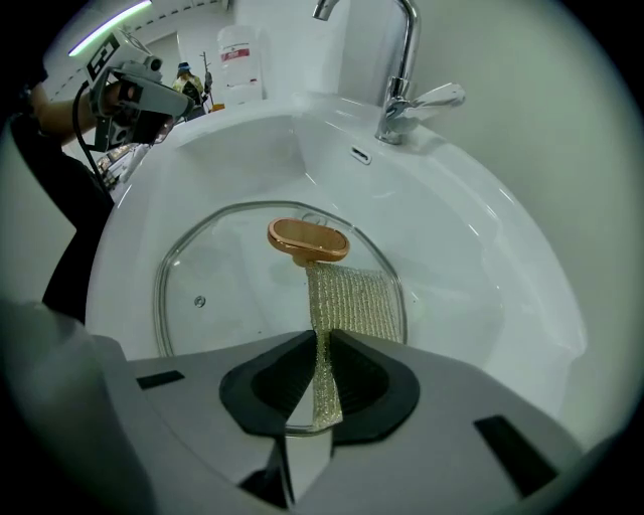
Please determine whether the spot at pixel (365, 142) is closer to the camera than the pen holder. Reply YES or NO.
No pen holder visible.
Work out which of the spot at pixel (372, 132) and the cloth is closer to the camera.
The cloth.
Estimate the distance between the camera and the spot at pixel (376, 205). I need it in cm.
Approximately 23.6 centimeters.
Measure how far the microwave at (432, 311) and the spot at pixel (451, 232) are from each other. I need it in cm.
Microwave not found.
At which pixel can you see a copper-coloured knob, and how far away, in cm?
(308, 239), 13.6 centimeters
